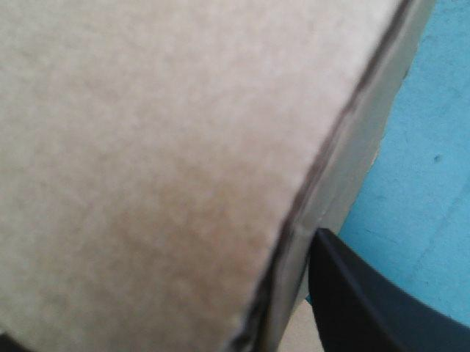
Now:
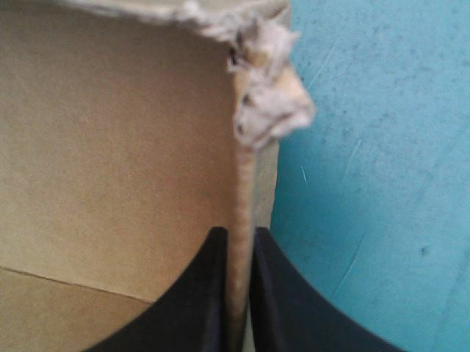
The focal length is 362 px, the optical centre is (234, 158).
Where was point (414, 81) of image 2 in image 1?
[462, 11]
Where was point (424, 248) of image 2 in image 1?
[439, 157]
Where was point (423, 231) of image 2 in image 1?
[442, 141]
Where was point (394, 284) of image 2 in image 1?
[403, 185]
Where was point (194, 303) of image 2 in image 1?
on the gripper
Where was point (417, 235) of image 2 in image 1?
[436, 143]
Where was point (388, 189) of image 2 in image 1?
[417, 99]
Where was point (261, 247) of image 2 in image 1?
on the gripper
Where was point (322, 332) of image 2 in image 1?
on the gripper
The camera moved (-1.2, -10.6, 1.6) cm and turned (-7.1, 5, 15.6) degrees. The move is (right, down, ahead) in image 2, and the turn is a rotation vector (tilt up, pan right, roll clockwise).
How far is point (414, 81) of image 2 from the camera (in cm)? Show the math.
Match in image 1: (462, 11)
Lens distortion: small
Without the rotation = (462, 11) rotated by (7.1, -5, -15.6) degrees = (380, -90)
Shift in y = -90 - 81 = -171 px
Pixels from centre = -90 - 158 = -248 px
Depth = (focal length * move down - pixels from centre * move ahead) / shift = (362 * (-10.6) - (-248) * 1.6) / (-171) = (-3837.2 - (-396.8)) / (-171) = -3440.4 / (-171) = 20.1 cm
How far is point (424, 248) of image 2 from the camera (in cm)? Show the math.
Match in image 1: (439, 157)
Lens distortion: small
Without the rotation = (439, 157) rotated by (7.1, -5, -15.6) degrees = (389, 64)
Shift in y = 64 - 248 = -184 px
Pixels from centre = 64 - 158 = -94 px
Depth = (focal length * move down - pixels from centre * move ahead) / shift = (362 * (-10.6) - (-94) * 1.6) / (-184) = (-3837.2 - (-150.4)) / (-184) = -3686.8 / (-184) = 20.0 cm
